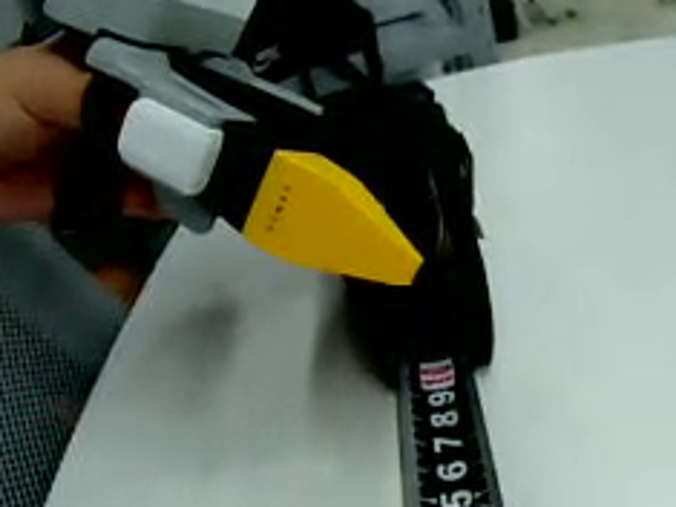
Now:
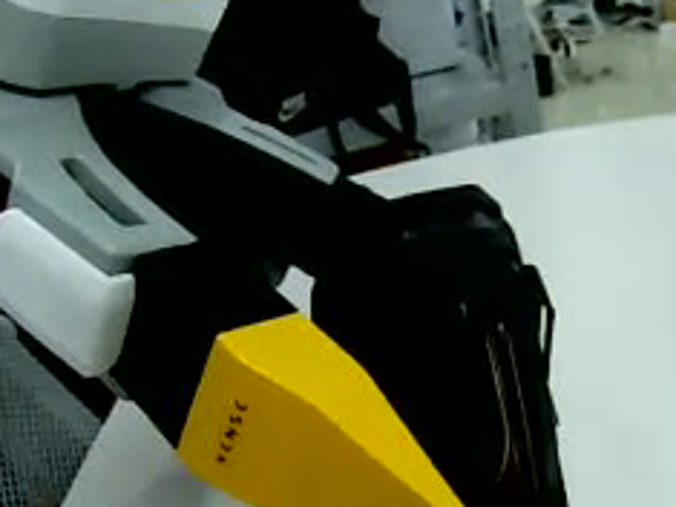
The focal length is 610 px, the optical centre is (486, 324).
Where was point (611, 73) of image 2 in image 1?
[575, 15]
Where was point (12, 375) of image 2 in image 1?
[63, 286]
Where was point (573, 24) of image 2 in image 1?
out of view
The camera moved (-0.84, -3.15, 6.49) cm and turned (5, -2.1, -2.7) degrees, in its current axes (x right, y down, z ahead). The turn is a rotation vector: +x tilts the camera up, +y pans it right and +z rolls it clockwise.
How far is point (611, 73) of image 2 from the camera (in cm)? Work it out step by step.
Match in image 1: (575, 15)
Lens distortion: too large to triangulate
Estimated depth ≈ 387.5 cm
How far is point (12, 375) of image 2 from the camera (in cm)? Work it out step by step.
Match in image 1: (63, 286)
Lens distortion: too large to triangulate
Estimated depth ≈ 21.0 cm
